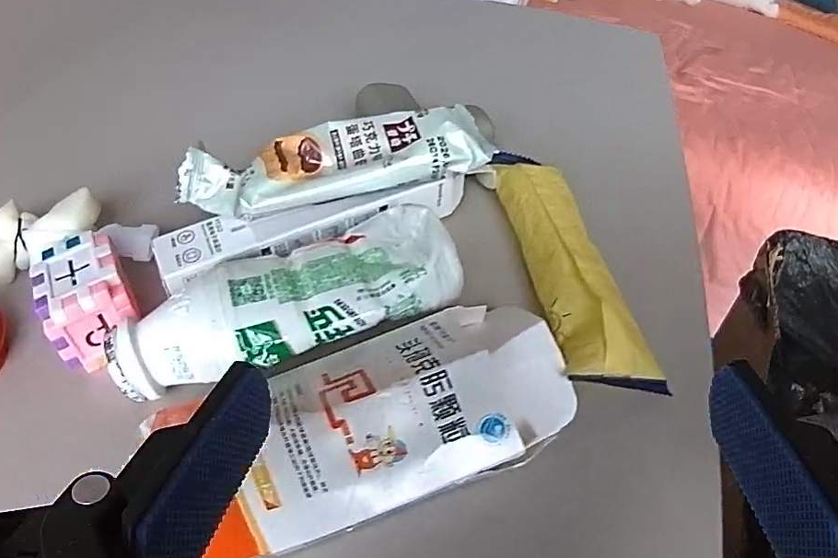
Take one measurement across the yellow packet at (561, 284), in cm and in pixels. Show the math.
True size ≈ 3.5 cm
Opposite edges: (535, 298), (605, 262)
Size in the image = √((605 − 535)² + (298 − 262)²) = 79 px
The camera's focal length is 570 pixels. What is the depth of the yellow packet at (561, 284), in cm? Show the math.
Distance = focal length × true size / size in the image = 570 × 3.5 / 79 = 25.3 cm
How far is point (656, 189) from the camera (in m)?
0.325
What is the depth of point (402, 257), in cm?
20.4
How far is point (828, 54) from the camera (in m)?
1.384
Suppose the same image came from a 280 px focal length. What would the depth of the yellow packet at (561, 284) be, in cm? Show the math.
Distance = focal length × true size / size in the image = 280 × 3.5 / 79 = 12.4 cm
